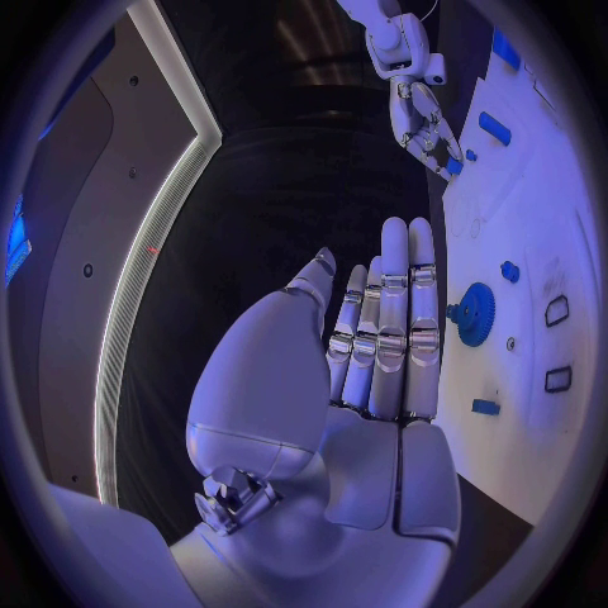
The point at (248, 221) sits 33 in from the camera.
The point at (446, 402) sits 7 in from the camera.
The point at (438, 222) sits 10 in from the camera.
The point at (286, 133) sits 37 in from the camera.
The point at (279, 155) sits 36 in from the camera.
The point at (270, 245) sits 30 in from the camera.
